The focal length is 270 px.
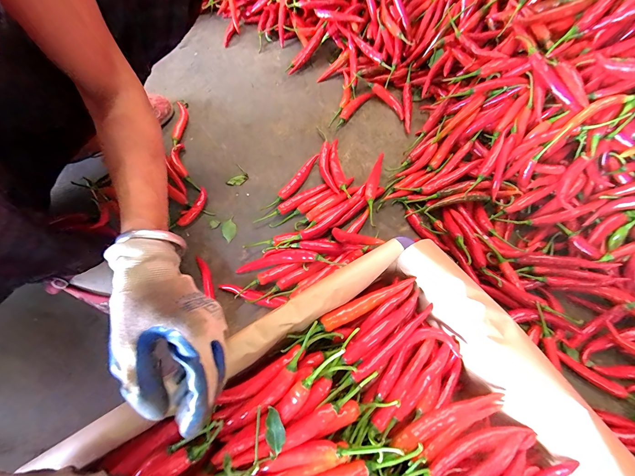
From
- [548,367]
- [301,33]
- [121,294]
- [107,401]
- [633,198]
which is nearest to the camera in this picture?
[121,294]

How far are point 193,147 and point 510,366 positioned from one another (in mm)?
611

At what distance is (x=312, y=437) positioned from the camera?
0.269 meters

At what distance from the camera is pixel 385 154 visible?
0.560 m

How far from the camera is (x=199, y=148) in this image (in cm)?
55.1

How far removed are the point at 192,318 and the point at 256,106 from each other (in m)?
0.543

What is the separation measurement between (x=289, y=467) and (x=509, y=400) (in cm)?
24.2

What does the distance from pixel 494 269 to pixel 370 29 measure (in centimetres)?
59.7

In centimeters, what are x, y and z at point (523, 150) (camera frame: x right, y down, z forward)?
(36.0, -15.4, 48.0)

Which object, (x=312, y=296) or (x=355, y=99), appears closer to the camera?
(x=312, y=296)

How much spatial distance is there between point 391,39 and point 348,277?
1.934ft

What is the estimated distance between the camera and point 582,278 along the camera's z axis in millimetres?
410

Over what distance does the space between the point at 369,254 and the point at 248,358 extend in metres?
0.177

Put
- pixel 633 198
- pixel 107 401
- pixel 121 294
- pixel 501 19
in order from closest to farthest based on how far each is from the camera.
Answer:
pixel 121 294 → pixel 107 401 → pixel 633 198 → pixel 501 19

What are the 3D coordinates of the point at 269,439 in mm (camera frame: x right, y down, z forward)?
(-46, 192, 261)

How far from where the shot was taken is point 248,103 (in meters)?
0.622

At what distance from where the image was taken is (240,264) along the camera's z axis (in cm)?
45.3

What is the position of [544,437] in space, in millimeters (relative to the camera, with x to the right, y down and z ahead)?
(232, 204, 281)

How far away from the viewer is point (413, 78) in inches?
24.87

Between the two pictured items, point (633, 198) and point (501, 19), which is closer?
point (633, 198)

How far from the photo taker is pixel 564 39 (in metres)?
0.459

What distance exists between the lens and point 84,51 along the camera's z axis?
24.3 centimetres
